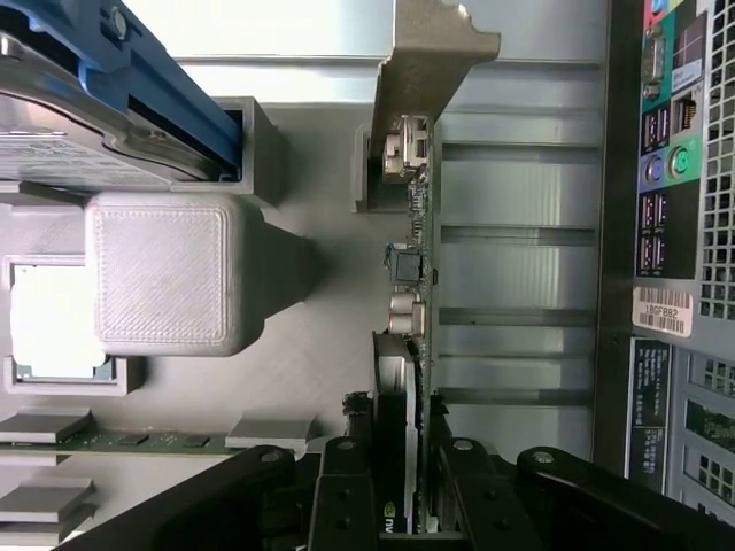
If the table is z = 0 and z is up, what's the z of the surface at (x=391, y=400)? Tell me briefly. The surface at (x=391, y=400) is 9.0 cm above the table.
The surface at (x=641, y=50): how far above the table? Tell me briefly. Measured up from the table, the surface at (x=641, y=50) is at 1.8 cm.
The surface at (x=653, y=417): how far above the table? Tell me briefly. The surface at (x=653, y=417) is 1.7 cm above the table.
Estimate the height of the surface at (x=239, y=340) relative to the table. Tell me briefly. Relative to the table, the height of the surface at (x=239, y=340) is 13.9 cm.
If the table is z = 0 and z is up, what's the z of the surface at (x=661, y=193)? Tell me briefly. Relative to the table, the height of the surface at (x=661, y=193) is 3.3 cm.
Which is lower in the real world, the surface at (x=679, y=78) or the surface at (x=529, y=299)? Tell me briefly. Of the surface at (x=679, y=78) and the surface at (x=529, y=299), the surface at (x=529, y=299) is lower.
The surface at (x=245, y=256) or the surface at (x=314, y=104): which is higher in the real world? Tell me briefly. The one that's higher is the surface at (x=245, y=256).
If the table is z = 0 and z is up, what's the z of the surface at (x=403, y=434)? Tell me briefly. The surface at (x=403, y=434) is 9.3 cm above the table.
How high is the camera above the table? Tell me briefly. The camera is 21.6 cm above the table.
